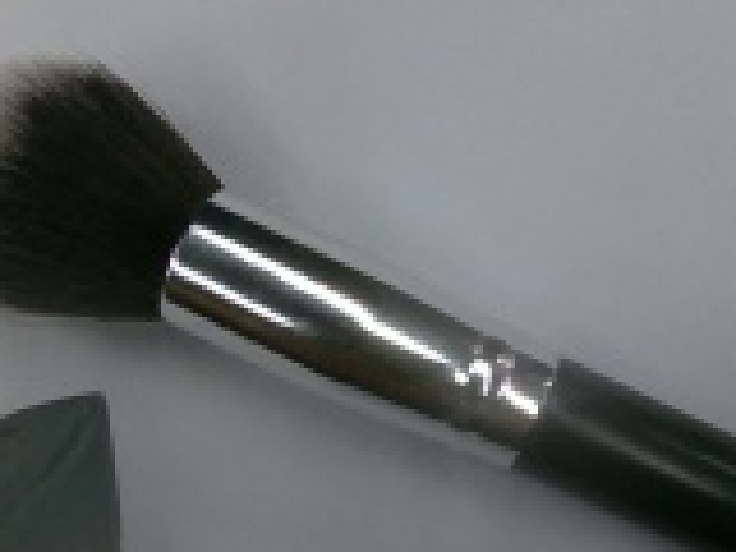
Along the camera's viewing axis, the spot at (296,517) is 142 millimetres out.
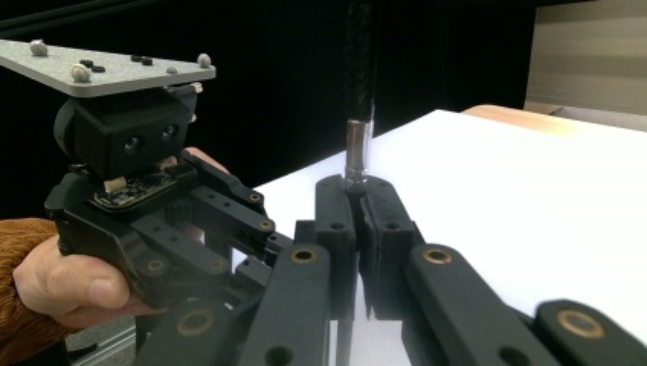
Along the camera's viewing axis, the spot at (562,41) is 1342 millimetres out.
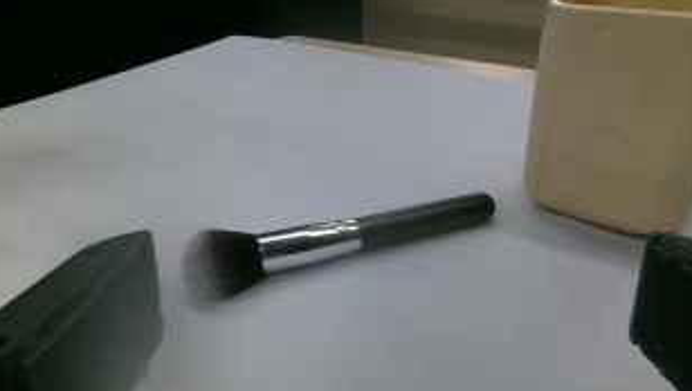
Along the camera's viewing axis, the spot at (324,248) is 242 millimetres out.
